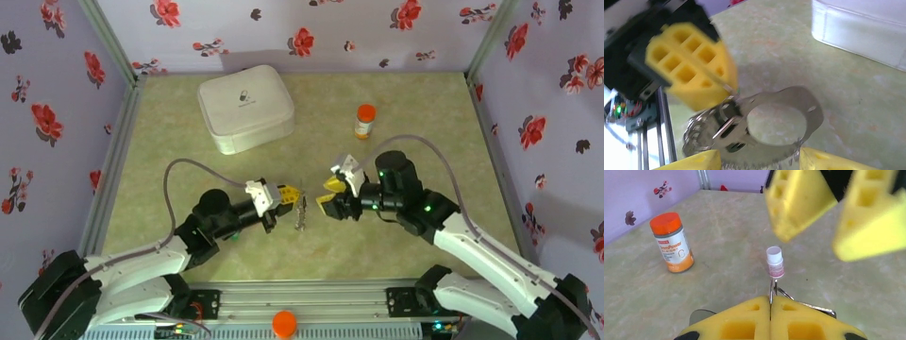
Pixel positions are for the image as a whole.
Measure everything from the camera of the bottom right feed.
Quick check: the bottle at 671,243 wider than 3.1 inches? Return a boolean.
False

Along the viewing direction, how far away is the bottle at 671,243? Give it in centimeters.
Approx. 41.4 centimeters

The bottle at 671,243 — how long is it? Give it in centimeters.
Approx. 11.7 centimeters

